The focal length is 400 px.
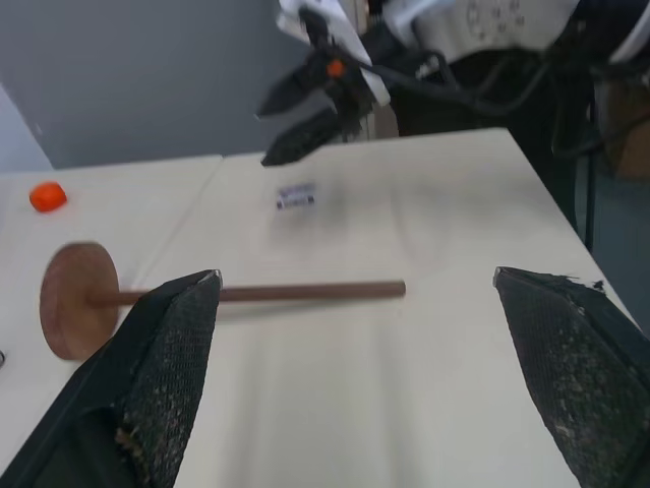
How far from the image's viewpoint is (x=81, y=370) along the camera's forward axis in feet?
0.206

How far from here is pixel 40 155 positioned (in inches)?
32.05

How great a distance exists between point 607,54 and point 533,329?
293 mm

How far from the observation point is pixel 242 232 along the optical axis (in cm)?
40.8

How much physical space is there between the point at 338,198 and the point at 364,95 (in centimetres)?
14.0

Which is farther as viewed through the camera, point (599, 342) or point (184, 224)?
point (184, 224)

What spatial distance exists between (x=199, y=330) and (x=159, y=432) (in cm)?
2.5

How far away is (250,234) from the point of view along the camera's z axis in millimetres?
404

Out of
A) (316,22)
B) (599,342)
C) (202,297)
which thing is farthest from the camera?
(316,22)

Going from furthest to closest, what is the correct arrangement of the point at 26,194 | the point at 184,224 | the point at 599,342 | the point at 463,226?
the point at 26,194 → the point at 184,224 → the point at 463,226 → the point at 599,342

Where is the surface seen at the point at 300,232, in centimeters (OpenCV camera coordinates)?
(-2.4, -1.1, 39.0)

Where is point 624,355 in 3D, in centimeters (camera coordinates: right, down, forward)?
(4.6, 1.7, 6.1)

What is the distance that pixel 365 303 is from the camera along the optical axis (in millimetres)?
301

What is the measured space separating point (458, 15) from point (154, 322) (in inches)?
11.91

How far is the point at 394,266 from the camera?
1.075 ft

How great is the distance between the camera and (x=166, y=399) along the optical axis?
0.069m

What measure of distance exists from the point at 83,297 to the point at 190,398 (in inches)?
9.68

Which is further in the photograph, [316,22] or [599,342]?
[316,22]

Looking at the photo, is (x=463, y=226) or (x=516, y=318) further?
(x=463, y=226)

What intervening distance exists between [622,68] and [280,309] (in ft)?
0.999

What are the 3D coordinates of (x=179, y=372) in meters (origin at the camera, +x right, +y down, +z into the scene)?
(-0.027, 0.024, 0.074)

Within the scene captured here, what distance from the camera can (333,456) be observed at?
0.711 feet

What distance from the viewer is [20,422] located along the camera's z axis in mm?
262
